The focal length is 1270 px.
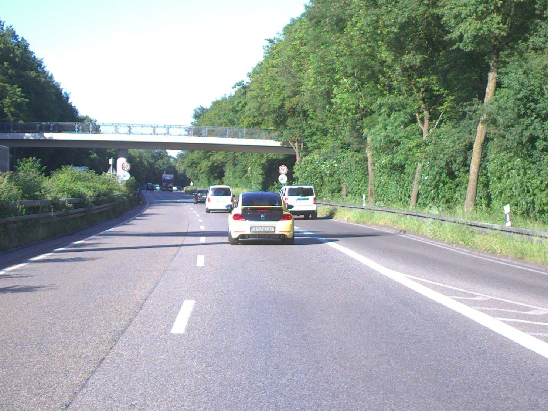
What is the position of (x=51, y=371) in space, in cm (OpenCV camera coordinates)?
(-183, 135, 1044)

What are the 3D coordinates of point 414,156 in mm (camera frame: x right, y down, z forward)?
(6876, -2386, 62032)

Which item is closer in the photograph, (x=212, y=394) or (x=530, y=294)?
(x=212, y=394)

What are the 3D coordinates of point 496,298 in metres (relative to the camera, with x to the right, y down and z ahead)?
(3.25, 1.35, 18.48)

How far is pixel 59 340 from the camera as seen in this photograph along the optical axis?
12702 mm

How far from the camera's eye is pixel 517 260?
29443 mm

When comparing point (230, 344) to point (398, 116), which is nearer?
point (230, 344)

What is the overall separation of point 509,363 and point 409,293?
25.4 ft

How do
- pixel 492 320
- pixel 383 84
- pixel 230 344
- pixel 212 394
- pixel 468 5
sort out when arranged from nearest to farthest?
pixel 212 394, pixel 230 344, pixel 492 320, pixel 468 5, pixel 383 84

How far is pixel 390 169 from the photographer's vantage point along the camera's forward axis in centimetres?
6568

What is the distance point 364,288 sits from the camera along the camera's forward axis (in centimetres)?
1957

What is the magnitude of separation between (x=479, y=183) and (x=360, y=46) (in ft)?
40.2

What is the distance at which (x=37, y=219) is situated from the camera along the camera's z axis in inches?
1407

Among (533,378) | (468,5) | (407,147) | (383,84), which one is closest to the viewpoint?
(533,378)

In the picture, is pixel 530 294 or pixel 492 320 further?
pixel 530 294

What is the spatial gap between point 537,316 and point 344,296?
3394mm

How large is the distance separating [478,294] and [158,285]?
4918mm

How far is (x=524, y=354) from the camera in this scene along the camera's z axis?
467 inches

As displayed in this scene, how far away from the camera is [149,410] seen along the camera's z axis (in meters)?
8.83

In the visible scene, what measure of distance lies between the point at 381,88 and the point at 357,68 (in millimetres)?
4036

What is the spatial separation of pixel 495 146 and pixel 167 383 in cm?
3998

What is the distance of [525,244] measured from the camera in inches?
1198

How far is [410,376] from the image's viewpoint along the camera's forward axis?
408 inches
